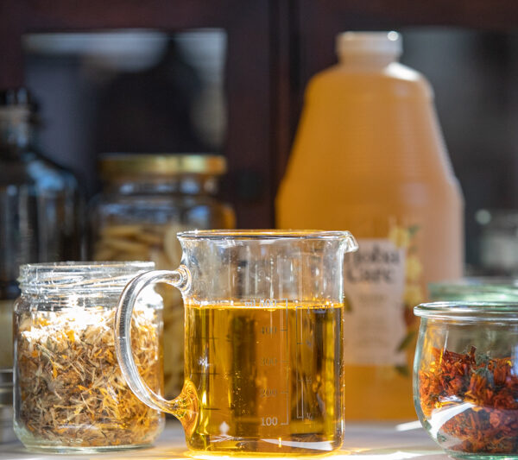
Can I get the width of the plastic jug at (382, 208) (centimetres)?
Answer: 13.0 centimetres
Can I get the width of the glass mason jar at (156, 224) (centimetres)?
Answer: 10.0 centimetres
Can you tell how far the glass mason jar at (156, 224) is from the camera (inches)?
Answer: 37.5 inches
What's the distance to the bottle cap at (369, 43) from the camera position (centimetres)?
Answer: 100.7 centimetres
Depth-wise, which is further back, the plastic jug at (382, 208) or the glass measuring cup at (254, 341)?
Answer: the plastic jug
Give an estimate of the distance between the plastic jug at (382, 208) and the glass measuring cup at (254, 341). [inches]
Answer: 7.9 inches
